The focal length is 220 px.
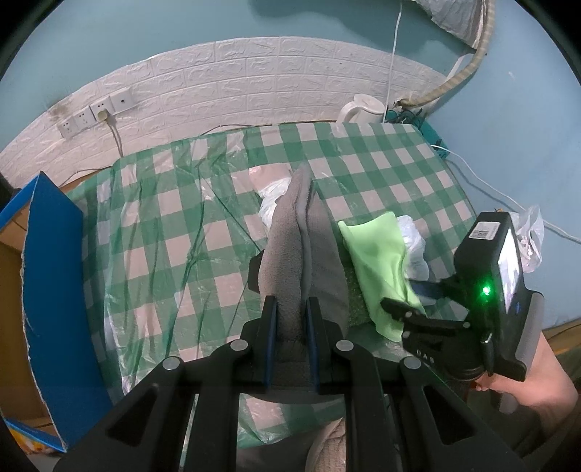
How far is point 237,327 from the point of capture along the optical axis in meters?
0.217

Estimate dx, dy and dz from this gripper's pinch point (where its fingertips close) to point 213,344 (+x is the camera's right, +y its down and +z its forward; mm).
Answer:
(-77, 67, 73)

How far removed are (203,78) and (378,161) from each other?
1.950ft

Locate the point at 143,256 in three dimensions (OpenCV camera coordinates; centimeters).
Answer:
(-16.8, 1.4, 21.8)

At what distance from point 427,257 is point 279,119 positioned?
757mm

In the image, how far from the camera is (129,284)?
19.9 cm

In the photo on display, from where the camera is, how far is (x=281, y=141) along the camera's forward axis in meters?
0.312

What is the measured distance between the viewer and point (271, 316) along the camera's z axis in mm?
97

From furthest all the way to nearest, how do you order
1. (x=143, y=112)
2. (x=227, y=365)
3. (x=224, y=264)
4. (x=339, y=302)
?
(x=143, y=112) → (x=224, y=264) → (x=339, y=302) → (x=227, y=365)

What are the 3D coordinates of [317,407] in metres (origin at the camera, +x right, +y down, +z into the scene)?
(0.028, 0.159, 0.175)

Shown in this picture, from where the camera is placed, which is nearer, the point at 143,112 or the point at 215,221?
the point at 215,221

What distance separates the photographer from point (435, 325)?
0.145 meters

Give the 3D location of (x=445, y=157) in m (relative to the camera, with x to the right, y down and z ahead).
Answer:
(0.764, -0.427, 0.832)

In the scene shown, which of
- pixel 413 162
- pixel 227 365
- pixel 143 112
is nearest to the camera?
pixel 227 365

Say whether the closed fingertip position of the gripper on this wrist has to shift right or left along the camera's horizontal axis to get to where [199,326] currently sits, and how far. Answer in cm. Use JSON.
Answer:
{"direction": "left", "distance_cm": 9.3}

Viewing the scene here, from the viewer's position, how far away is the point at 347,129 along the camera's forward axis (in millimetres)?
338

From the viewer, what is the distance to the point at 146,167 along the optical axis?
0.843 feet

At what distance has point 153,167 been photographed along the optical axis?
0.260 metres

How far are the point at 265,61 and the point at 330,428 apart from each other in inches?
33.58

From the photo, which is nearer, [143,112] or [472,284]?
[472,284]

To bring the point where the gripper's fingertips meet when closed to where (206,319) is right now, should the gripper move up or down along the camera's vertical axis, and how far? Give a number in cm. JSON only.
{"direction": "down", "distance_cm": 4.3}

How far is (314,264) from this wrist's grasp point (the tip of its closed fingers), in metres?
0.042

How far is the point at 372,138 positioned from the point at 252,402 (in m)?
0.429

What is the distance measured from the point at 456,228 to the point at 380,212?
15.4 centimetres

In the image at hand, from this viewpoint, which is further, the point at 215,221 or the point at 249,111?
the point at 249,111

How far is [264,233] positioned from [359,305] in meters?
0.140

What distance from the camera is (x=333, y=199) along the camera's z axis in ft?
0.992
